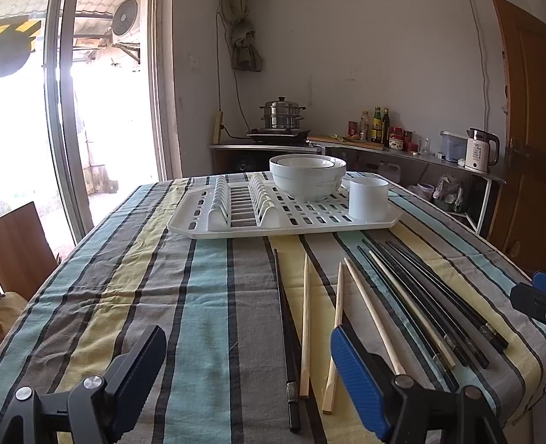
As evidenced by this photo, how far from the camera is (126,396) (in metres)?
0.06

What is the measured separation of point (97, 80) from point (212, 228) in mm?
3286

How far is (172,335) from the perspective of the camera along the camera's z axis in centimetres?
20.3

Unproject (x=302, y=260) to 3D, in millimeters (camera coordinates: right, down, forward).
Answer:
(37, 47, 327)

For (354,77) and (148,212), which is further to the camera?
(354,77)

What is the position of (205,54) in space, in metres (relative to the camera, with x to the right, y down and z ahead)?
(-0.406, -1.127, 1.445)

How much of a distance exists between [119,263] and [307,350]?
0.27 m

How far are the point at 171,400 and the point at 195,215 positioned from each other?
345 millimetres

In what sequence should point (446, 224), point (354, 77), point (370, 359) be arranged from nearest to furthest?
point (370, 359)
point (446, 224)
point (354, 77)

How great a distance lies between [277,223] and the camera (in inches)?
15.47

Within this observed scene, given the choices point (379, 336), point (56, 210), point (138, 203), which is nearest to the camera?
point (379, 336)

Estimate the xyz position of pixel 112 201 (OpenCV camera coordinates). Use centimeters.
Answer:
(-176.8, -28.3, 255.2)

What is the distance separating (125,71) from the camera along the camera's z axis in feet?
7.56

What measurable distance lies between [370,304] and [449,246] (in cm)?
24.3

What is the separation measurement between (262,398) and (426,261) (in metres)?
0.29

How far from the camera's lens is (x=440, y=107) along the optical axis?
1421mm

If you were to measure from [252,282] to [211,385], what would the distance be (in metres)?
0.13

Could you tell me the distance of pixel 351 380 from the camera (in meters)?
0.08

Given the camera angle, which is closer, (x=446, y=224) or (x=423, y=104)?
(x=446, y=224)

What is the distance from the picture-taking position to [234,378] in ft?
0.55

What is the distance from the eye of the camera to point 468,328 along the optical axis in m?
0.20

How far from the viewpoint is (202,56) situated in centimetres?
143.0

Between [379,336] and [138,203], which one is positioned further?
[138,203]
